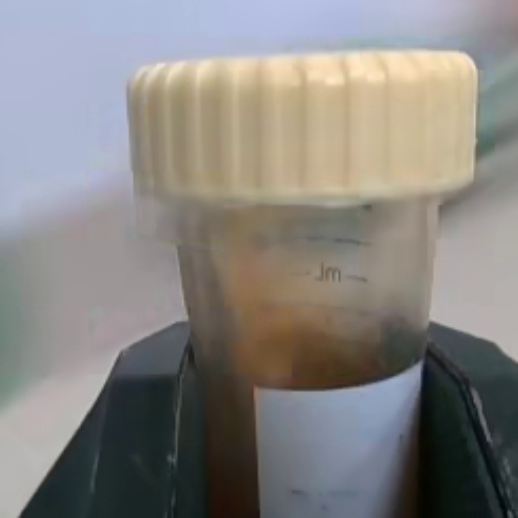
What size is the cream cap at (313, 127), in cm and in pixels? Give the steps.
Real size ≈ 3.2 cm
Endpoints: (129, 136), (474, 120)
Size in the image = √((474 - 129)² + (136 - 120)²) = 345 px
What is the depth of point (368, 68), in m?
0.070
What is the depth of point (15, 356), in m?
0.414
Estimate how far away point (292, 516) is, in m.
0.078
